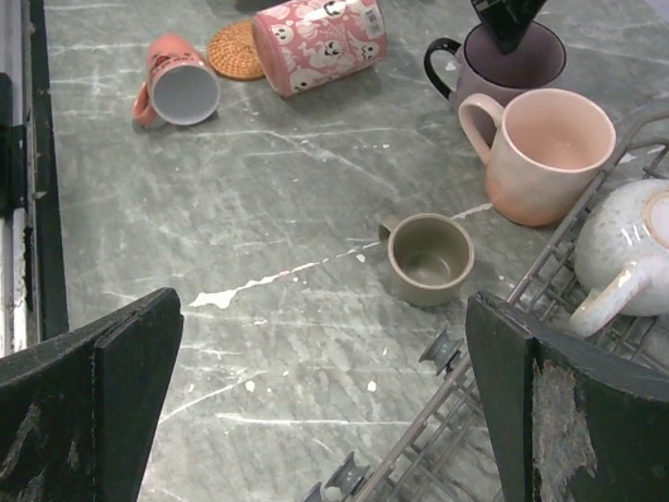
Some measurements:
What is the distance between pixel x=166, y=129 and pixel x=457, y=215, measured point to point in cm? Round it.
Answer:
approx. 31 centimetres
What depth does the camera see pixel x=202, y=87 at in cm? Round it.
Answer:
approx. 50 centimetres
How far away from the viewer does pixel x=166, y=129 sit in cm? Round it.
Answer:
approx. 52 centimetres
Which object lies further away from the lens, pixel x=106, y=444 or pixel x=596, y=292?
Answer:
pixel x=596, y=292
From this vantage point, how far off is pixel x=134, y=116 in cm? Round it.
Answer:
approx. 51 centimetres
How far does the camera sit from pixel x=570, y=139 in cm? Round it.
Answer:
approx. 42 centimetres
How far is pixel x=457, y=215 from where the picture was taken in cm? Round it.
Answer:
approx. 46 centimetres
